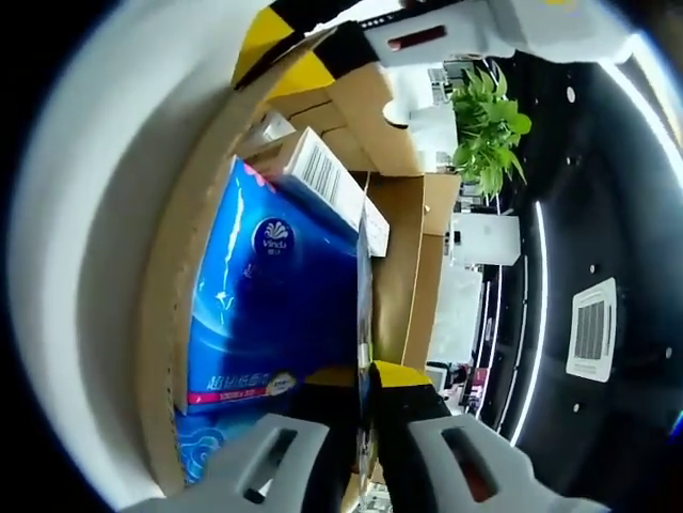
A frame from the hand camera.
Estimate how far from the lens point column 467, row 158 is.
About 49.6 centimetres.
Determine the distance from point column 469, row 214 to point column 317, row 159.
Estimated: 547.3 centimetres.
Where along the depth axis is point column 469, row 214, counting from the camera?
475.1 centimetres, roughly.
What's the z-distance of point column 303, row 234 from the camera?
Approximately 10.0 centimetres.
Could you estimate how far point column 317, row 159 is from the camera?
Somewhere near 9.5 centimetres.
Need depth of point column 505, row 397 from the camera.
Close to 322.0 centimetres.
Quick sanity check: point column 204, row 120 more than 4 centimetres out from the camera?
yes
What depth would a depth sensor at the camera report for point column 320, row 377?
Maybe 8.9 centimetres.
